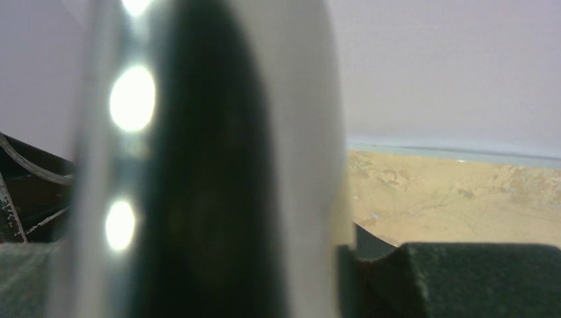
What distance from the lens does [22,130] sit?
0.522 metres

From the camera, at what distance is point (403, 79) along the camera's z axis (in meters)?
0.474

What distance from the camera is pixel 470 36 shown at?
1.287 feet

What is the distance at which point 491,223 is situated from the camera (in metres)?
0.449

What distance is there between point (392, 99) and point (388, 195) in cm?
17.2

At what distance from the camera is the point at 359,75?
19.44 inches

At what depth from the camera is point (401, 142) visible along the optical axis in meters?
0.577

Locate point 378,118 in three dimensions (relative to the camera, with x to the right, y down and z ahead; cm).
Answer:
(17.8, -8.7, 55.6)

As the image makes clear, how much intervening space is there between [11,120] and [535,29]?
2.714ft

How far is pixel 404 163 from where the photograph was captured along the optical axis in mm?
548

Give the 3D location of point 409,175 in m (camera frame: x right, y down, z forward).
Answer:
(0.229, 0.022, 0.530)

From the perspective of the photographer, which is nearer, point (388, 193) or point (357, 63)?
point (357, 63)

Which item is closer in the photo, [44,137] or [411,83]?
[411,83]

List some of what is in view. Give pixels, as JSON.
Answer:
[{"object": "dark pastry", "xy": [212, 199]}]

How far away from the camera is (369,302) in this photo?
30 mm

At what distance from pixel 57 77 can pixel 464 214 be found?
0.787 m

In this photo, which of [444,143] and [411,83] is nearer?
[411,83]

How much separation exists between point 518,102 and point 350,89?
0.261m
